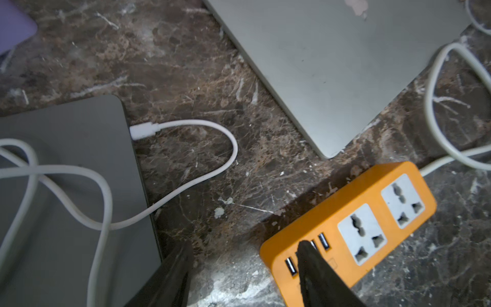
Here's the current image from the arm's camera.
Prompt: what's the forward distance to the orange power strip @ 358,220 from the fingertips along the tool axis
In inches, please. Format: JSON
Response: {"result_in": 1.5}

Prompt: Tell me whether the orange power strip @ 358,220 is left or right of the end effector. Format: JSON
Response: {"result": "right"}

